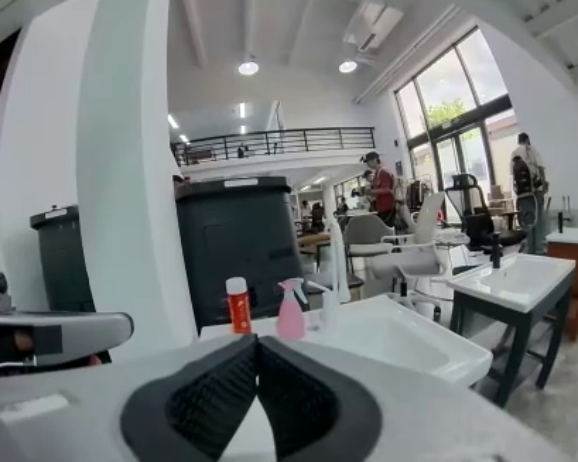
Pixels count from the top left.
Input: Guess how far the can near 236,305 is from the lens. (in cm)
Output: Depth: 58.8 centimetres.
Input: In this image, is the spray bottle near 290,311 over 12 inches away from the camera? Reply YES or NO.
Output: YES
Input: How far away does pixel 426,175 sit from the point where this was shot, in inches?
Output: The depth is 217.3 inches.
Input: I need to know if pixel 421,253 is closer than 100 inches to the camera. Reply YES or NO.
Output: YES
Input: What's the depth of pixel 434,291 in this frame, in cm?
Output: Depth: 222.4 centimetres.
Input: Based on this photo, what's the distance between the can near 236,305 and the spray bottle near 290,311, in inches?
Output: Looks like 6.5 inches.
